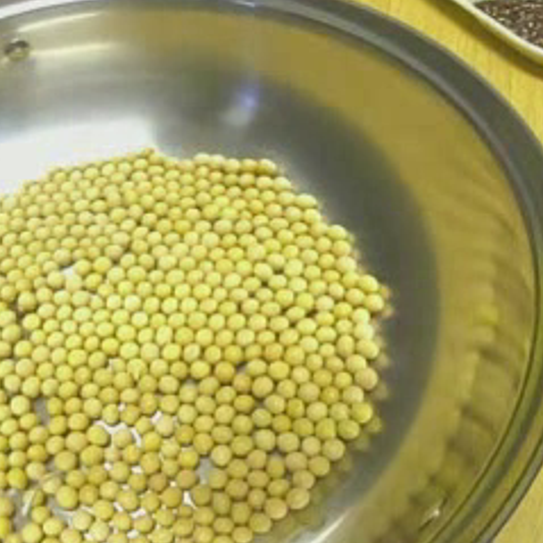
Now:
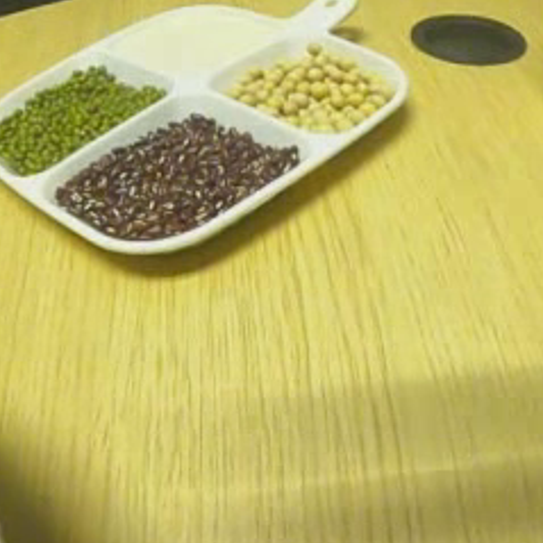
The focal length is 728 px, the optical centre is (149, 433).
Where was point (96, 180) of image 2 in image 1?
[502, 8]
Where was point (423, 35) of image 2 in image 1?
out of view
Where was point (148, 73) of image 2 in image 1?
out of view
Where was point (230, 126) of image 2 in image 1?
out of view
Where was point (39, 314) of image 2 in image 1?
hidden
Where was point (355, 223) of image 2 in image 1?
out of view
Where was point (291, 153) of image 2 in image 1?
out of view
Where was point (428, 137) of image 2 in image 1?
out of view
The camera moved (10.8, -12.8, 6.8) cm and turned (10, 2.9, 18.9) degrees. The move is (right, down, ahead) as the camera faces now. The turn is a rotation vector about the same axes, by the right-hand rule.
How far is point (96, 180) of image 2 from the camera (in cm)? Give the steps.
In image 1: (502, 8)
Lens distortion: too large to triangulate
Estimated depth ≈ 27.2 cm
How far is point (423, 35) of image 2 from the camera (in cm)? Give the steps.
In image 1: out of view, so can't triangulate
Estimated depth ≈ 29.7 cm
